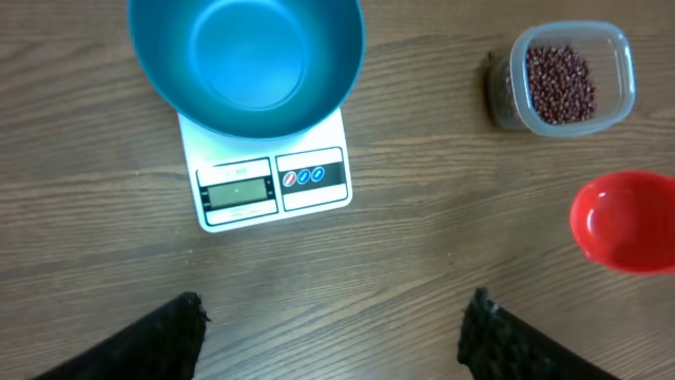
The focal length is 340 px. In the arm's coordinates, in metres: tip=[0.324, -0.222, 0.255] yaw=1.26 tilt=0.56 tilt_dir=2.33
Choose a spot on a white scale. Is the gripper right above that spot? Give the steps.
White scale: pixel (264, 181)
Spot straight below the gripper: (261, 231)
Gap right in the picture ≈ 0.001 m
Gap up in the picture ≈ 0.050 m
Picture right, in the arm's axes = (cos(yaw), sin(yaw)) = (cos(1.26), sin(1.26)) = (0.306, 0.952)
Picture up, in the arm's axes = (-sin(yaw), cos(yaw)) = (-0.952, 0.306)
Move = gap right × picture right + gap up × picture up = 0.001 × (0.306, 0.952) + 0.050 × (-0.952, 0.306) = (-0.047, 0.016) m
Goal = tip + move = (0.324, -0.222) + (-0.047, 0.016) = (0.277, -0.206) m
Length of the move = √((-0.047)² + 0.016²) = 0.050 m
Lined up (within 0.02 m)? 0.050 ≥ 0.02, so no
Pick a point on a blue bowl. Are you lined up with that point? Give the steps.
Blue bowl: pixel (251, 62)
Spot straight below the gripper: (261, 231)
Gap right in the picture ≈ -0.015 m
Gap up in the picture ≈ 0.154 m
Picture right, in the arm's axes = (cos(yaw), sin(yaw)) = (cos(1.26), sin(1.26)) = (0.306, 0.952)
Picture up, in the arm's axes = (-sin(yaw), cos(yaw)) = (-0.952, 0.306)
Move = gap right × picture right + gap up × picture up = -0.015 × (0.306, 0.952) + 0.154 × (-0.952, 0.306) = (-0.151, 0.033) m
Goal = tip + move = (0.324, -0.222) + (-0.151, 0.033) = (0.173, -0.189) m
Length of the move = √((-0.151)² + 0.033²) = 0.155 m
Lined up (within 0.02 m)? 0.155 ≥ 0.02, so no
